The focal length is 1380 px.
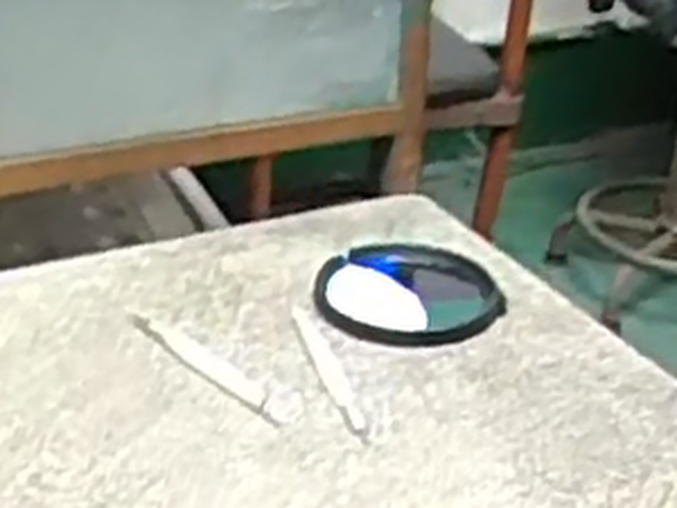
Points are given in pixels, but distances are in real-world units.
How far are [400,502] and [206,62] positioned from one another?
390 millimetres

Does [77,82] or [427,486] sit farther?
[77,82]

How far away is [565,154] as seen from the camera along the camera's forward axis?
272.8 cm

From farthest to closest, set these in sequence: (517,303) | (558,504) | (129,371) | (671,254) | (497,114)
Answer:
(671,254), (497,114), (517,303), (129,371), (558,504)

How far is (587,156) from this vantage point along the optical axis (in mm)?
2771

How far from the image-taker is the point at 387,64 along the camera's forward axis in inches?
41.00

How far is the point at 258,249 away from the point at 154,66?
146 millimetres

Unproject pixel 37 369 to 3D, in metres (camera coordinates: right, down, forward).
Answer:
(-0.178, 0.068, 0.822)

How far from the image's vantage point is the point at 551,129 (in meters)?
2.723

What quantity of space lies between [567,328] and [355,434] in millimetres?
204

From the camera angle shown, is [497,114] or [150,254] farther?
[497,114]

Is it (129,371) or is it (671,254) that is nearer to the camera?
(129,371)

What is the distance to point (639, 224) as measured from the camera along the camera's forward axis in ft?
7.144

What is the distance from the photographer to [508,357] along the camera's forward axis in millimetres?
874

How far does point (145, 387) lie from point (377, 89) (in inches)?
13.68

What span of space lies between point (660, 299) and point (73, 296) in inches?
53.26

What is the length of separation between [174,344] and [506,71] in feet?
3.159

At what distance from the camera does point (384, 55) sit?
103.8cm

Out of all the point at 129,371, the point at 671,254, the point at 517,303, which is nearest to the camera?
the point at 129,371

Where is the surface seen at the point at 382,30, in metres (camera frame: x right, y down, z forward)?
(0.033, -0.166, 1.027)

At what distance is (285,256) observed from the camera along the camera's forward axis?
980mm

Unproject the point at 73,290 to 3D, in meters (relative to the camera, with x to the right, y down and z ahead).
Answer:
(-0.171, 0.023, 0.897)

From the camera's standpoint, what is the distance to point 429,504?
728 mm
